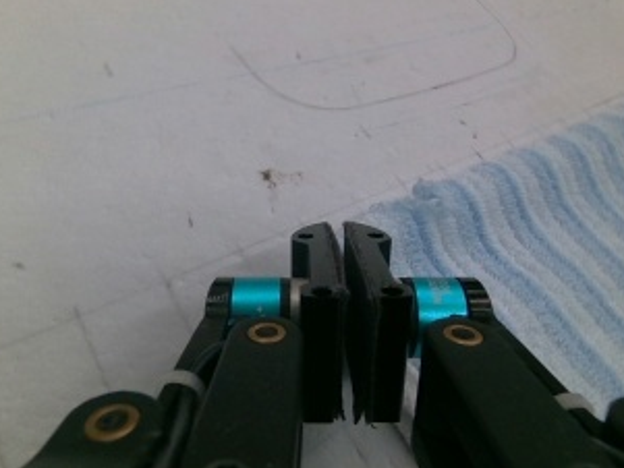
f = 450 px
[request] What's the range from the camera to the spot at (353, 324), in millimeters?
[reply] 85
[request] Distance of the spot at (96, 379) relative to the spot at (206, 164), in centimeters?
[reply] 6
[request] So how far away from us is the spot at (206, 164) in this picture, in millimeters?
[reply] 125
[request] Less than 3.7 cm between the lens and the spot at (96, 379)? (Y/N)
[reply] N
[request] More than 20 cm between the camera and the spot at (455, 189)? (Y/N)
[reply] N
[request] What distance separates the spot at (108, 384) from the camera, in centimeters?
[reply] 9
